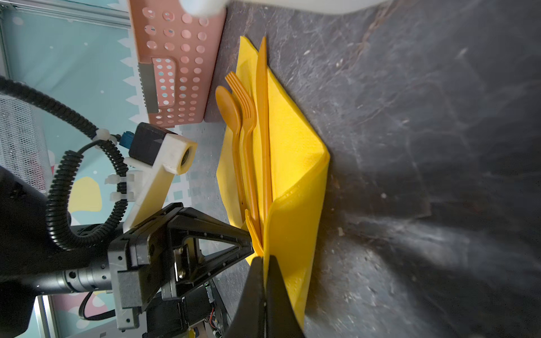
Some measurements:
how far away is the spot at pixel x=428, y=284 from the spot at pixel x=156, y=280
Use mm. Just the number.
181
how far away is the spot at pixel x=196, y=297 from the spot at pixel x=259, y=13
Use mm. Just the number.
513
how far away is the spot at pixel x=118, y=222 from the spot at pixel x=249, y=146
Use mm. Just the number.
136
What's the range from the camera to the spot at pixel x=196, y=297? Use mm. Just the number.
432
